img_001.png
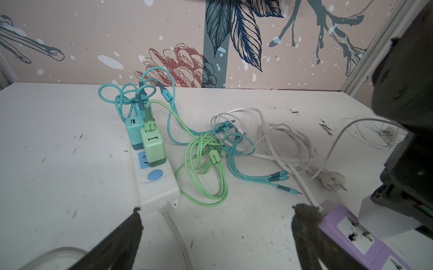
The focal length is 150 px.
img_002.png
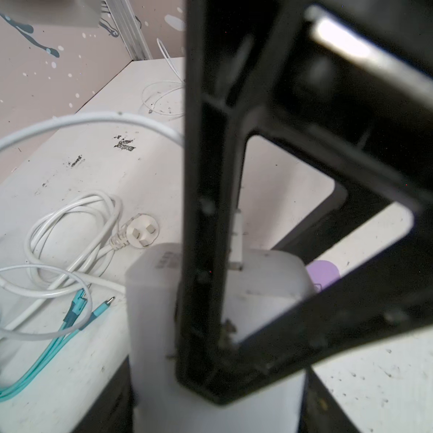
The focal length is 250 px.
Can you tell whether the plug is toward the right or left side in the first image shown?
right
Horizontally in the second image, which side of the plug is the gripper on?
right
